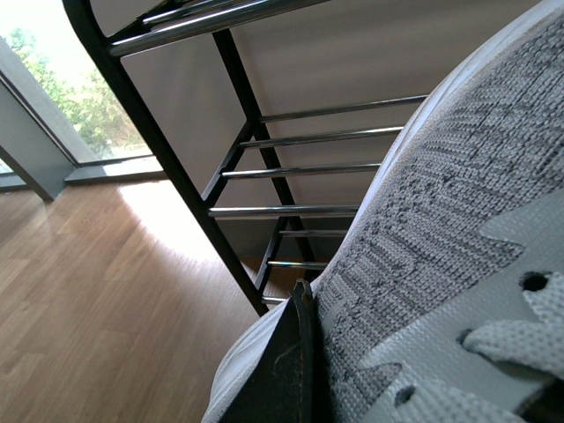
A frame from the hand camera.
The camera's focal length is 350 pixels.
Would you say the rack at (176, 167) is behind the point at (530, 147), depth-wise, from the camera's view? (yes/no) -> Yes.
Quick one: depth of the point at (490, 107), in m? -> The depth is 0.088m.
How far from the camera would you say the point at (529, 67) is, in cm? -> Approximately 8.6cm.
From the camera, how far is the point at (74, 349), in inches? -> Its depth is about 33.4in.
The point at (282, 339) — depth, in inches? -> The point at (282, 339) sits about 2.9in away.
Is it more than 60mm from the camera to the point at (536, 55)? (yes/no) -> Yes.
